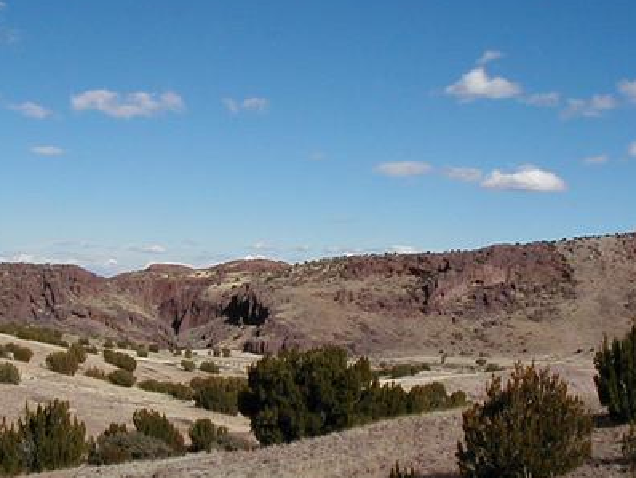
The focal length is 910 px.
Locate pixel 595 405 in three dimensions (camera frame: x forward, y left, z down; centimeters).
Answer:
(2310, -698, 419)

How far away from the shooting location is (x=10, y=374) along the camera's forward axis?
113 feet

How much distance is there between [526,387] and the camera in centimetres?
1428

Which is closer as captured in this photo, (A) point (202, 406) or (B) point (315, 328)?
(A) point (202, 406)

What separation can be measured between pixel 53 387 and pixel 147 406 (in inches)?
149

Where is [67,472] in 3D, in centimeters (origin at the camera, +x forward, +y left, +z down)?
(2080, 576, 538)

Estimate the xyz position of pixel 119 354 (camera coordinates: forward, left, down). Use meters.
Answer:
(47.52, 10.43, 6.04)

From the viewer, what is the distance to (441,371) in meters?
57.3

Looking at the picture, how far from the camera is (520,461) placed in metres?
13.4

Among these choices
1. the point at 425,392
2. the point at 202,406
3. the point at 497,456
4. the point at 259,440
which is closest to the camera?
the point at 497,456

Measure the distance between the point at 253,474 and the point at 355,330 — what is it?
6045cm

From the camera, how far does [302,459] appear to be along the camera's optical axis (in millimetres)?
18274

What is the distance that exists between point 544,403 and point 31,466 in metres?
14.4

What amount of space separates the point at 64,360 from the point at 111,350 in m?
7.75

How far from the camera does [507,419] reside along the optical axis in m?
13.8

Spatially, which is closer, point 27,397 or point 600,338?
point 27,397

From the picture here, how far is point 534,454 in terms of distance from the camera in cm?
1341

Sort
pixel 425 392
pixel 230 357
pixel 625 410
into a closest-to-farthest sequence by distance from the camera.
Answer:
1. pixel 625 410
2. pixel 425 392
3. pixel 230 357

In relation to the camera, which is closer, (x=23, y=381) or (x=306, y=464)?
(x=306, y=464)

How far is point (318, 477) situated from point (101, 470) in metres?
6.26

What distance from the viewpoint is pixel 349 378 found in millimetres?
24606

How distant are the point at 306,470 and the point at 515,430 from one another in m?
5.02

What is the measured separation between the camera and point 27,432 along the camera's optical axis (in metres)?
23.2
